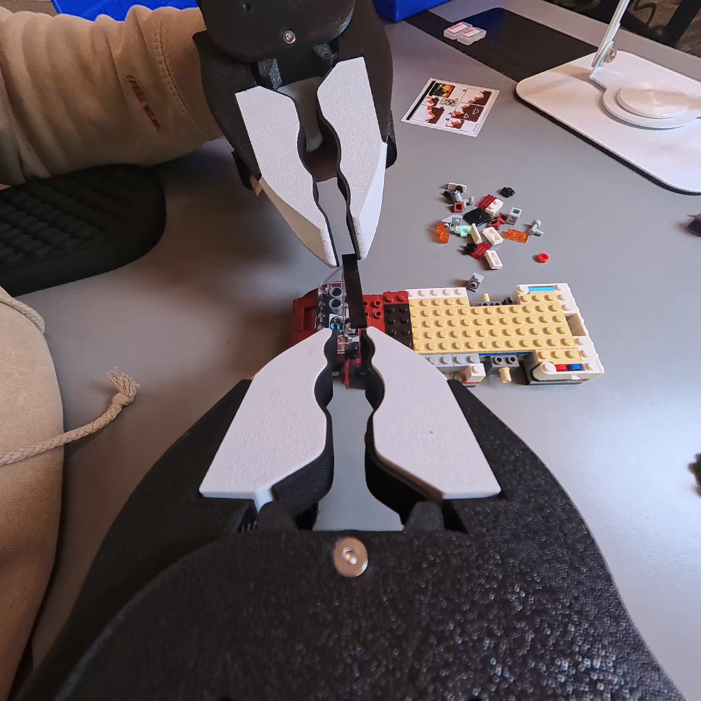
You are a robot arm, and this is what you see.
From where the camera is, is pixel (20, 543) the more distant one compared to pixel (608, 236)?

No.

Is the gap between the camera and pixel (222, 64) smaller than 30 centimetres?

Yes.

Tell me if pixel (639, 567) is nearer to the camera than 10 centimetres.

No.

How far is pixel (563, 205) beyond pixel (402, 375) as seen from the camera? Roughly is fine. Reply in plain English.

Roughly 16 centimetres farther from the camera.

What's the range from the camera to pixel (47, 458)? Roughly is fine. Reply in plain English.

The depth is 16 centimetres.

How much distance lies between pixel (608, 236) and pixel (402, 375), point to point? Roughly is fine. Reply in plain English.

Close to 25 centimetres.

